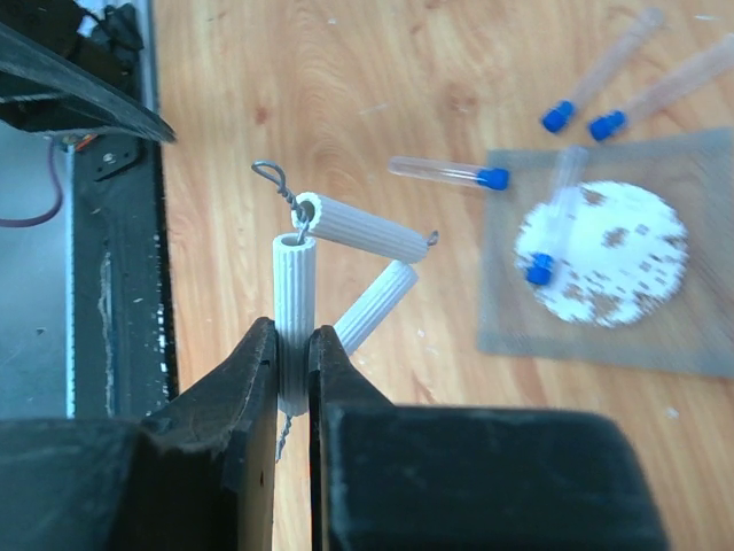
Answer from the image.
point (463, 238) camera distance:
32.4 cm
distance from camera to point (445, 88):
34.8 cm
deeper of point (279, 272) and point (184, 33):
point (184, 33)
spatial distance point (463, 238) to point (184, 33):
36.5 cm
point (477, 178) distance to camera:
30.7 cm
